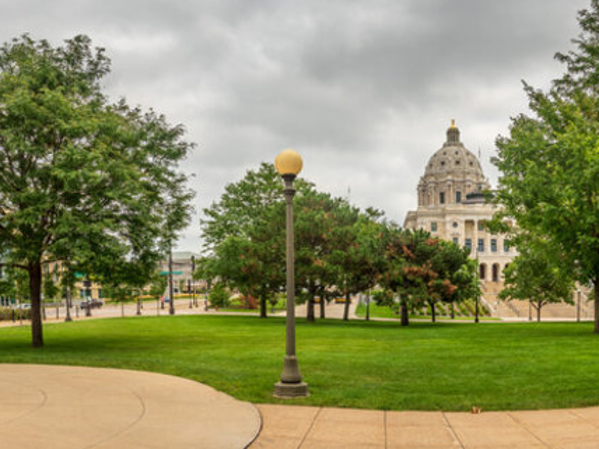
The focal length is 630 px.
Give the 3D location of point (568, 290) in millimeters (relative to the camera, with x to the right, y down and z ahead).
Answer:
(17353, 4281, 38451)

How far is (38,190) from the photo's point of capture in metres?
20.3

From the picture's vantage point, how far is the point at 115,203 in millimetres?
21732

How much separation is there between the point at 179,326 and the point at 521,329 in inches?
691

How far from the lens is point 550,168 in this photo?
27.0m

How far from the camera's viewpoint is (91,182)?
19.0 metres

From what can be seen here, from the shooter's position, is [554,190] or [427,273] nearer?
[554,190]

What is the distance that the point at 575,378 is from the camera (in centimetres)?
1229

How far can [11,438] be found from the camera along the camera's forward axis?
783 centimetres

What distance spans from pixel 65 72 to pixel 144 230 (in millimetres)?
6042

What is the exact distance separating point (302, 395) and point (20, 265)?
14.4 metres

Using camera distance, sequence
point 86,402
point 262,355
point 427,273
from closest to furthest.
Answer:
point 86,402 → point 262,355 → point 427,273

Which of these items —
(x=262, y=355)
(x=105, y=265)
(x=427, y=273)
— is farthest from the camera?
(x=427, y=273)

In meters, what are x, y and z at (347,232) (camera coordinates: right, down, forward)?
(3.09, 0.52, 38.50)

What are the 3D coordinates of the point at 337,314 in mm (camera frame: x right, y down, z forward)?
(3839, 8316, 59169)

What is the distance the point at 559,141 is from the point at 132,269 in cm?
1853

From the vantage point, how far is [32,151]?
65.1 feet

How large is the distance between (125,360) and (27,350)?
18.6 feet

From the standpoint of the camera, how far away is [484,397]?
1031cm

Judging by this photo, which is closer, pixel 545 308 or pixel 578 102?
pixel 578 102

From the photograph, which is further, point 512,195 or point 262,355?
point 512,195

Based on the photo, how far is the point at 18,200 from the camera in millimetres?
20266

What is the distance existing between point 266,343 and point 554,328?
16.4 meters
